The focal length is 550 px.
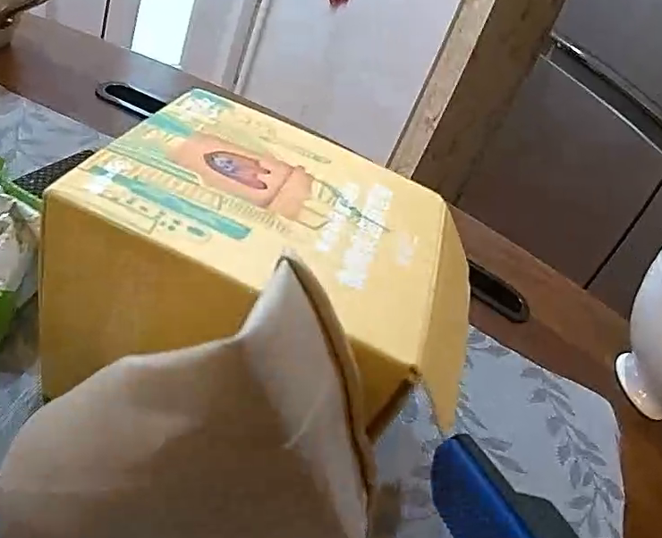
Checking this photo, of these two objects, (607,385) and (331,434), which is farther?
(607,385)

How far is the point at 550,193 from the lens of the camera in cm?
98.9

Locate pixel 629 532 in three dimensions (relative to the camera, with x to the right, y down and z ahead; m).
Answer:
(0.129, 0.103, 0.186)

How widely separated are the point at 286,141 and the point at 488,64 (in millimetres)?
1208

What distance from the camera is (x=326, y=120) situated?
5.351ft

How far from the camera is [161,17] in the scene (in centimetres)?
179.0

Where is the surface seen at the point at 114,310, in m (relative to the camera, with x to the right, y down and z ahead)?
(-0.045, 0.009, 0.108)

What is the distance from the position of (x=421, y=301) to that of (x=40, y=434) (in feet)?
0.25

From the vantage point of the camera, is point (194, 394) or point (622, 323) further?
point (622, 323)

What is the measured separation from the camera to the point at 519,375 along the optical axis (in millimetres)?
226

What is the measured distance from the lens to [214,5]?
70.41 inches

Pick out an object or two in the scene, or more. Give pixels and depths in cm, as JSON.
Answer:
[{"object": "brown paper cone", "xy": [202, 497], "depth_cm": 7.9}]

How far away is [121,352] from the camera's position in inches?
4.50

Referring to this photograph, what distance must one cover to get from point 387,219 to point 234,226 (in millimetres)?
40

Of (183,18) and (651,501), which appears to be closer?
(651,501)

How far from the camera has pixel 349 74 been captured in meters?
1.53

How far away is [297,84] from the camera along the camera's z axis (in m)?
1.69

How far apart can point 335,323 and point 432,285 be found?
0.04m
